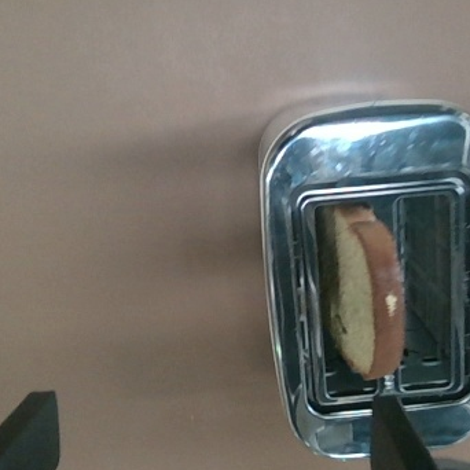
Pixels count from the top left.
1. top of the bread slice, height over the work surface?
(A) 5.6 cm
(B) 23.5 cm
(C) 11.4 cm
(B)
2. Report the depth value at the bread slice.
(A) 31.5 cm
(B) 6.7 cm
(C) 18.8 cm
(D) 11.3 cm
(A)
